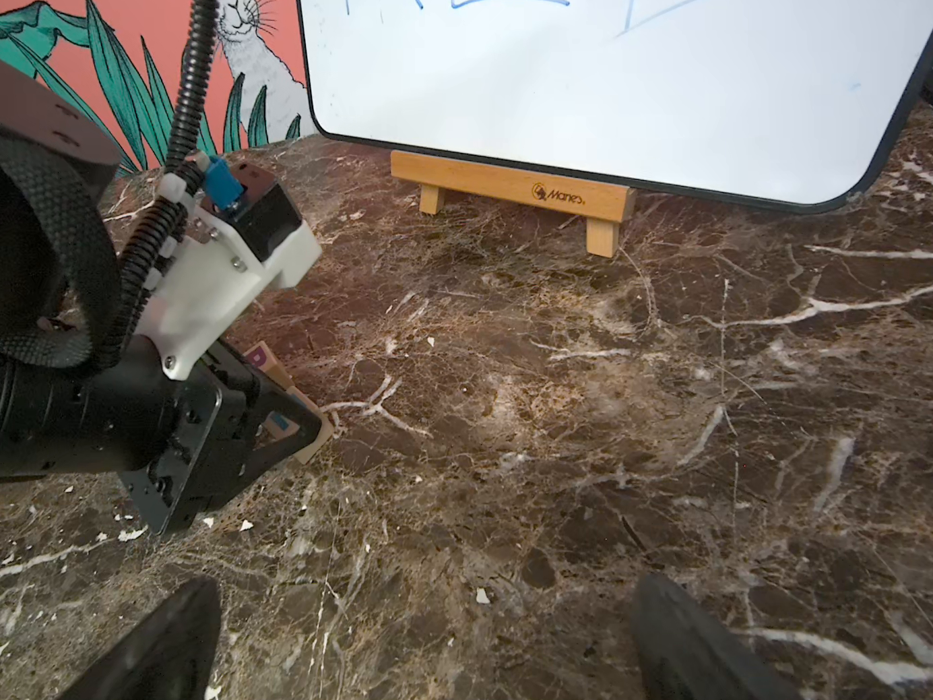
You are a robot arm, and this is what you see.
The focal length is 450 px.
In the left-right direction, how far is the small wooden easel from the fingers? Use a full sentence.

The left/right displacement of the small wooden easel relative to the tool tip is 4.6 inches right.

I need the approach-axis distance from the fingertips to the small wooden easel. Use a full sentence.

The approach-axis offset between the TCP and the small wooden easel is 9.2 inches.

